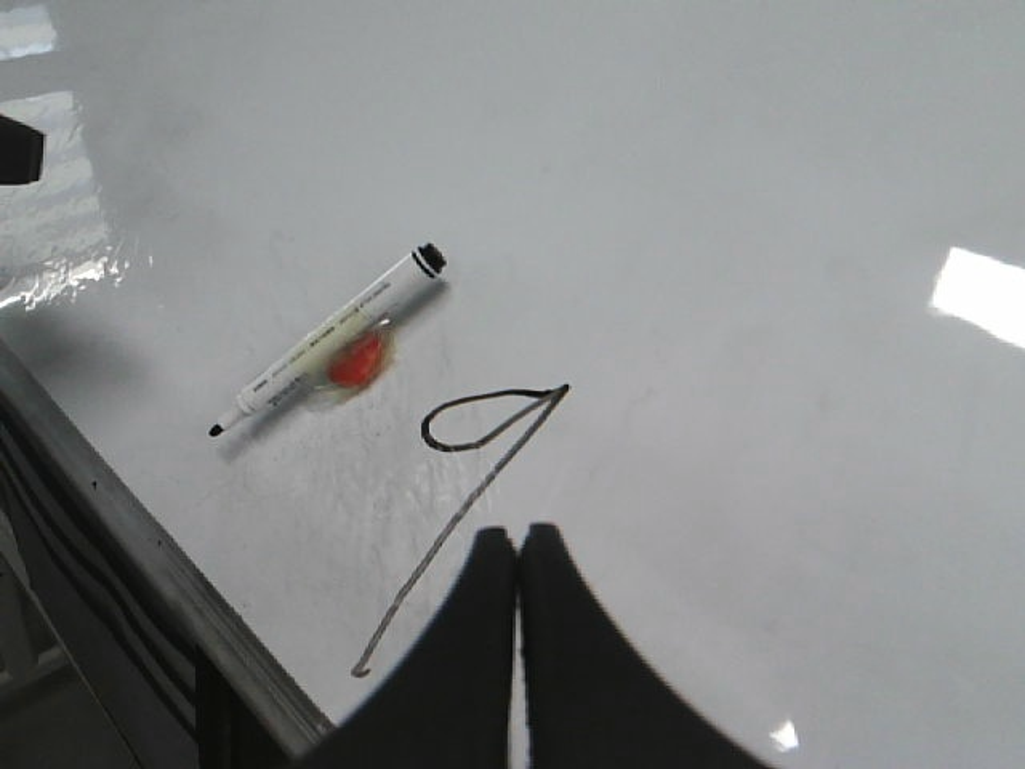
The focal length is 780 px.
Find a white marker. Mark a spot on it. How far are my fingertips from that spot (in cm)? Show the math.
Where the fingertips would meet: pixel (523, 580), depth ≈ 11.7 cm
White marker: pixel (418, 271), depth ≈ 35.9 cm
Forward = object depth - fingertip depth = 35.9 - 11.7 = 24.2 cm
Right of the fingertips ≈ -4.7 cm
Down from the fingertips ≈ -7.6 cm
Total distance = √(forward² + right² + down²) = √(24.2² + (-4.7)² + (-7.6)²) = 25.8 cm
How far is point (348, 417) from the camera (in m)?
0.367
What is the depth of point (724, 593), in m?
0.271
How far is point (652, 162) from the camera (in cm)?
34.5
